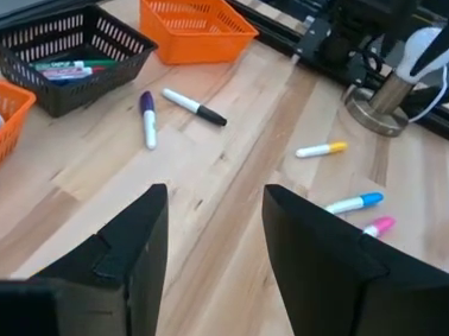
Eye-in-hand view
Q: Looking at this photo, which direction (right or left) should the gripper shift to avoid the black basket at (80,33)?
A: right
Q: If the black basket at (80,33) were picked up and set down at the yellow-capped marker at (336,146), which way would it have moved across the image: left or right?
A: right
Q: quick one: does the pink-capped marker at (384,223) move right or left to get to the black basket at (80,33)?
A: left
Q: Image question: is the yellow-capped marker at (336,146) up or down from the black basket at (80,33)?
A: down
Q: Vertically in the frame, which direction is the black basket at (80,33) from the pink-capped marker at (384,223): down or up?
A: up
